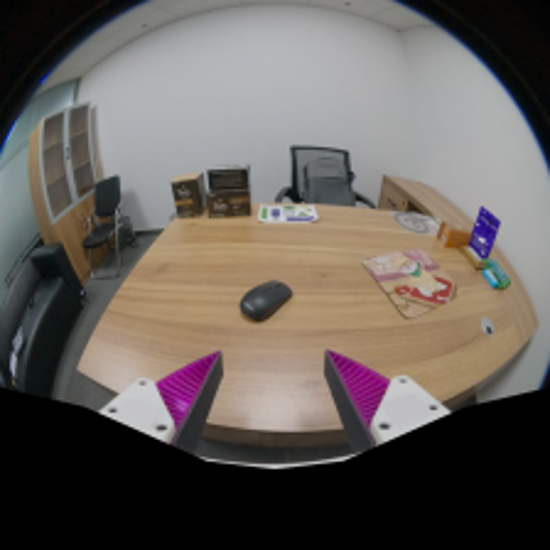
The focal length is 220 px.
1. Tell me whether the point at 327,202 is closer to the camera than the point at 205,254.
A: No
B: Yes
A
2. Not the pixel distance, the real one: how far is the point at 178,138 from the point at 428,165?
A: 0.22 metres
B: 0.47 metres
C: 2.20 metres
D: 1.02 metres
C
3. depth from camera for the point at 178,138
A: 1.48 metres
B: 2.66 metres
A
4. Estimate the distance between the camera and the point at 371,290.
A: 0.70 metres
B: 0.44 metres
B
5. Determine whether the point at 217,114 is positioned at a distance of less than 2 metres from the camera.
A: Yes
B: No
A
